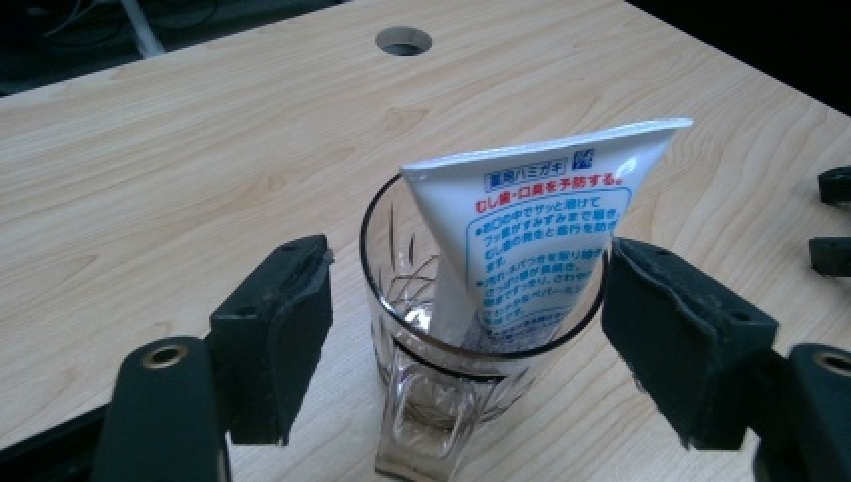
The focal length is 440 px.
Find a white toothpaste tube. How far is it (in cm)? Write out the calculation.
Location: (524, 205)
Edge pixels: (545, 141), (573, 305)
Apparent span = sqrt((573 - 545)**2 + (305 - 141)**2) = 166 px
Real span ~ 3.6 cm
Depth = focal length * real span / apparent span = 440 * 3.6 / 166 = 9.5 cm
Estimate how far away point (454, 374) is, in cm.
12.5
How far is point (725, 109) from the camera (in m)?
0.356
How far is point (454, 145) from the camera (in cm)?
30.7
